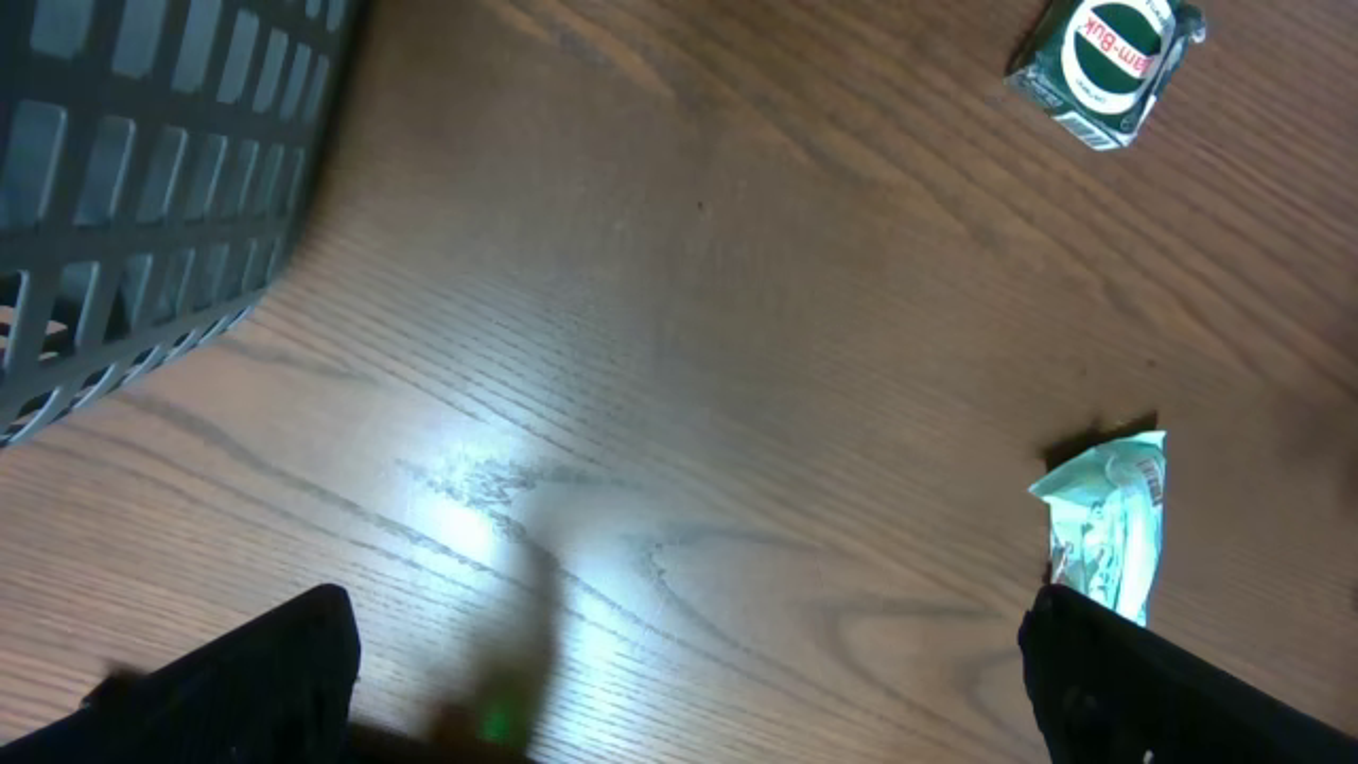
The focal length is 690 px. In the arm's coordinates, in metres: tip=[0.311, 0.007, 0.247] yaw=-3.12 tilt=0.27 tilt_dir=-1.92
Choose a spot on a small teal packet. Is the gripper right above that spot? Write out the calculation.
Small teal packet: at (1100, 491)
Where the gripper would land: (631, 346)
Gap right in the image ≈ 0.260 m
Gap up in the image ≈ -0.082 m
Image right, in the arm's axes = (cos(yaw), sin(yaw)) = (cos(-3.12), sin(-3.12)) = (-1.000, -0.022)
Image up, in the arm's axes = (-sin(yaw), cos(yaw)) = (0.022, -1.000)
Move = gap right * image right + gap up * image up = 0.260 * (-1.000, -0.022) + (-0.082) * (0.022, -1.000) = (-0.262, 0.076) m
New position = tip + move = (0.311, 0.007) + (-0.262, 0.076) = (0.049, 0.083) m
Length of the move = sqrt((-0.262)^2 + 0.076^2) = 0.273 m
Lined up (within 0.02 m)? 0.273 >= 0.02, so no
